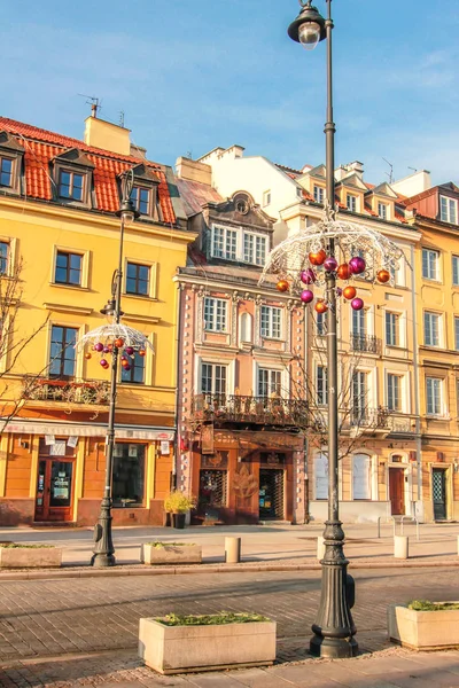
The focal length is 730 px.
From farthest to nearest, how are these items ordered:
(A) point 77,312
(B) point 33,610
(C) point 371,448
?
(C) point 371,448 → (A) point 77,312 → (B) point 33,610

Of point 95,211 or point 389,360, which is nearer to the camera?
point 95,211

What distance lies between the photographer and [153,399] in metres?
27.0

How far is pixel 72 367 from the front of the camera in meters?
25.7

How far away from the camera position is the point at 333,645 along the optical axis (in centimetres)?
762

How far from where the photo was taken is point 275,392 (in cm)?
2958

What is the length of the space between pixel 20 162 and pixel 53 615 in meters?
19.6

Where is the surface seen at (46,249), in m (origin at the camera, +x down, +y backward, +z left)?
(-3.39, -25.95, 6.55)

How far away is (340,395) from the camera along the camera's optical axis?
30547mm

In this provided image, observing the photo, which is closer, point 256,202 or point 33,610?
point 33,610

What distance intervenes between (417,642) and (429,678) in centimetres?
116

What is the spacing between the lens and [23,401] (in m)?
23.7

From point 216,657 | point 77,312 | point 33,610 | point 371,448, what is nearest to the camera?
point 216,657

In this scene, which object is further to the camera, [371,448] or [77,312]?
[371,448]

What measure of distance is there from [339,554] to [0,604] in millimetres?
5541

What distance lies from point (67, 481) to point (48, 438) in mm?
1712

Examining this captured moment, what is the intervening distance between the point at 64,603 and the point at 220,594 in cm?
277

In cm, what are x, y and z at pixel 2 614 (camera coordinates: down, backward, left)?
(372, -998, 312)

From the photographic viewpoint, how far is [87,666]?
7.46m

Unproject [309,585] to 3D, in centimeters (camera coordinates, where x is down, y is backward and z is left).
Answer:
(471, -1413, -155)

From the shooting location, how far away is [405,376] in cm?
3347

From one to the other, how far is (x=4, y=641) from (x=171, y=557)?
25.4 feet

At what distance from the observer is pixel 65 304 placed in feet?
85.0
